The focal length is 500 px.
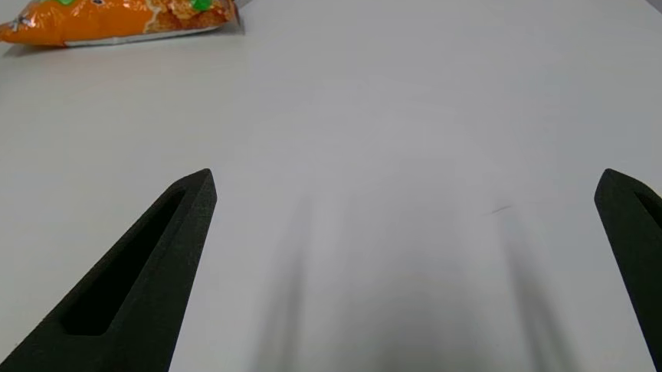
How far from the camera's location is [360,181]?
0.292 m

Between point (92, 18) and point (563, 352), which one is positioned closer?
point (563, 352)

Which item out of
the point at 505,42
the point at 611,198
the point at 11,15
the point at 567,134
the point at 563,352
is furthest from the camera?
the point at 11,15

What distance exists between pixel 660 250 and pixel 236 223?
0.692ft

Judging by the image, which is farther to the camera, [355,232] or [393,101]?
[393,101]

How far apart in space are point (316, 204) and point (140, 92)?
18.8cm

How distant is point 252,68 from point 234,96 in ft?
0.142

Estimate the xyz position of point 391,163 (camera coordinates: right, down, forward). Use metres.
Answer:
(0.037, -0.014, 0.303)

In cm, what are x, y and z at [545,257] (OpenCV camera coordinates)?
(10.7, 3.6, 23.9)

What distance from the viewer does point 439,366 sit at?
203 millimetres

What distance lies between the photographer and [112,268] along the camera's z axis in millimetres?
96

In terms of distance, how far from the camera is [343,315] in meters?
0.224

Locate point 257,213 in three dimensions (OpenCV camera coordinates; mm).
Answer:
(-40, 15, 277)

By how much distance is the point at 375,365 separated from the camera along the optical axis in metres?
0.205

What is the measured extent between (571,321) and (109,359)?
0.198 meters

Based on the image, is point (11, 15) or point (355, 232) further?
point (11, 15)

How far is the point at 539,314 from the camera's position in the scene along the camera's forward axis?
216 millimetres

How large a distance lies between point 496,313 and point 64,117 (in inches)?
12.55

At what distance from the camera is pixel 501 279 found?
232mm

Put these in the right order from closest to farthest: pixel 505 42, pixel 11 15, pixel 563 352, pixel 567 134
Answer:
pixel 563 352
pixel 567 134
pixel 505 42
pixel 11 15

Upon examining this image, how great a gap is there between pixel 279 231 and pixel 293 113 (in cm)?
11.4

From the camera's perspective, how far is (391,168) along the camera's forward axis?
29.9 centimetres

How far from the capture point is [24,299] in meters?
0.242
